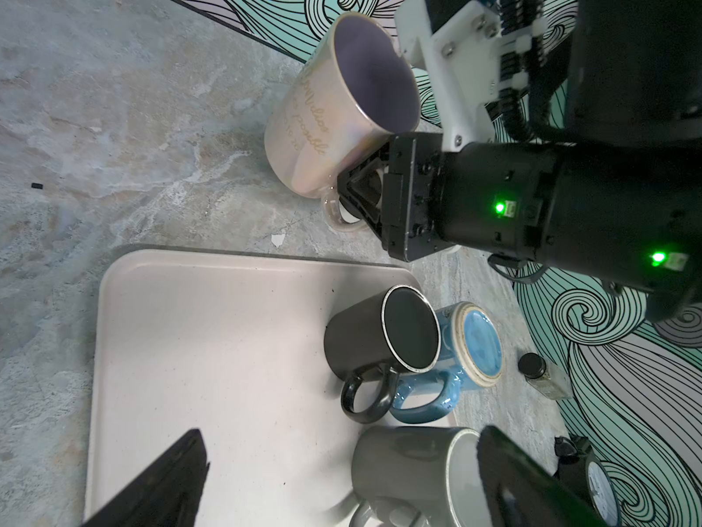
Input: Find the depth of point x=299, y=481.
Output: 10 inches
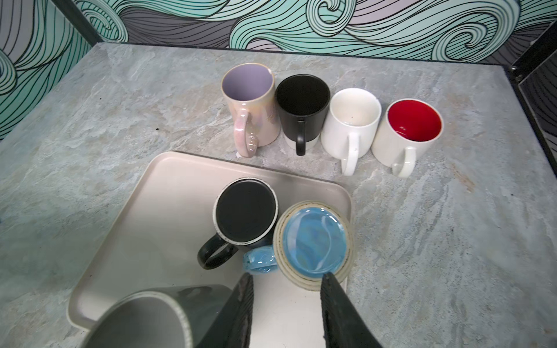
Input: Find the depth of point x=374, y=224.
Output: 13 inches
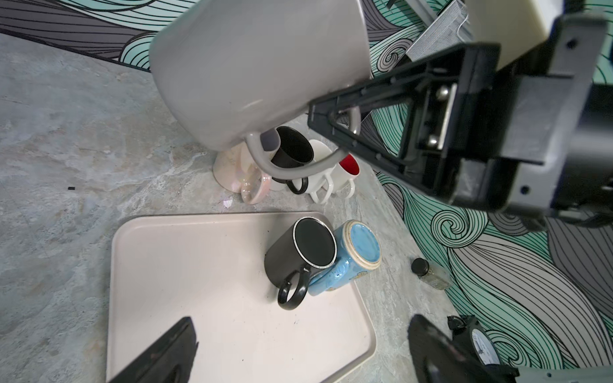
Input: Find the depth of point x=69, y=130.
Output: 13 inches
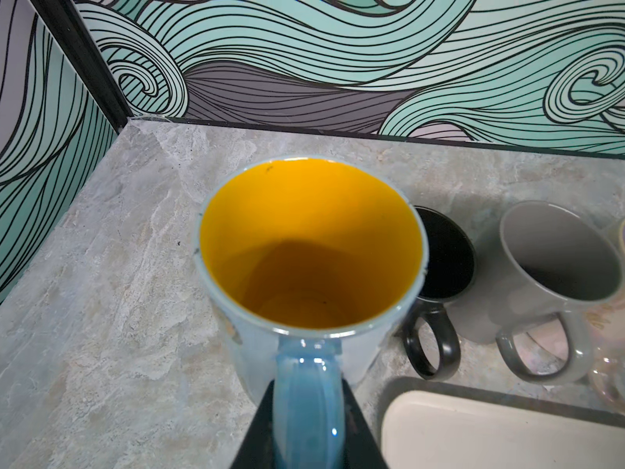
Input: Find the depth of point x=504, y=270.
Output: 8 inches
